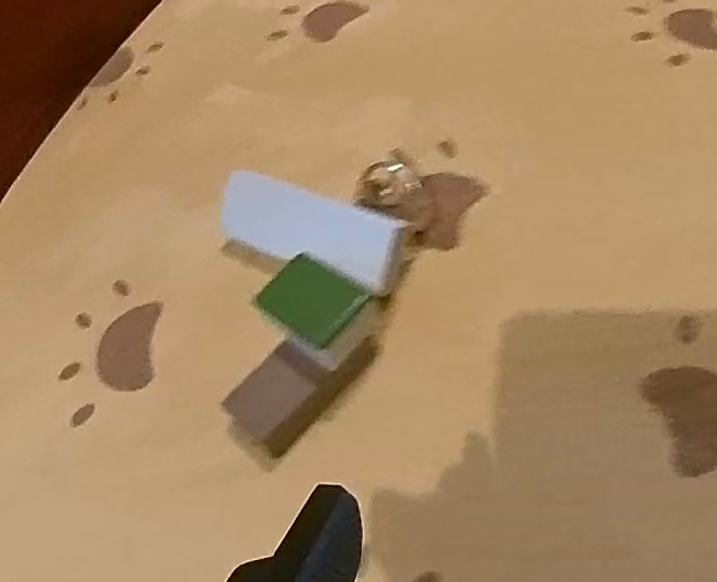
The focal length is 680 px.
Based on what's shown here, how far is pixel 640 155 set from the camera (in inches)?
11.43

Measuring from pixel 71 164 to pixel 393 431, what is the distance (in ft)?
0.867

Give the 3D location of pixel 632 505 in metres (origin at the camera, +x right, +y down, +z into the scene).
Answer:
(0.092, 0.075, 0.211)

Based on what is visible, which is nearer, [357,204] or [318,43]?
[357,204]

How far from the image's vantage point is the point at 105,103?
0.407 m

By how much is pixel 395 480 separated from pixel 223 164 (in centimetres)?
19.1

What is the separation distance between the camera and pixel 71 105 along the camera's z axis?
431 mm

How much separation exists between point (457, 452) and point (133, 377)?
0.147 meters

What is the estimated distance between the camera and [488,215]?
0.290m

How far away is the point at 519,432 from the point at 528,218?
0.098 metres

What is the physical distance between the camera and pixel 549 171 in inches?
11.67

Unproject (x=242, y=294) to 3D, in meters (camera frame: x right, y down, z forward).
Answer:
(-0.052, 0.001, 0.297)

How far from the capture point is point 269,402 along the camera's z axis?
0.250 metres

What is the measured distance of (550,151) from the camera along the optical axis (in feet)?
0.992

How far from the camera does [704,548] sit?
19.6cm

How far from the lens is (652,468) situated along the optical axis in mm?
216

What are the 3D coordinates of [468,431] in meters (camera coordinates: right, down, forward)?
(0.039, 0.051, 0.241)

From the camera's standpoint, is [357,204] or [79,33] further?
[79,33]

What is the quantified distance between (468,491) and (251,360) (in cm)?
10.5

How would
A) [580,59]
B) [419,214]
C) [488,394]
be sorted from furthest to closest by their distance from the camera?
[580,59], [419,214], [488,394]

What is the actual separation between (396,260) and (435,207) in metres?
0.040

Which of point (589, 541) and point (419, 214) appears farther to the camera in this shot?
point (419, 214)

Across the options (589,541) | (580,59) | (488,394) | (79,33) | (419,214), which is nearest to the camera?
(589,541)
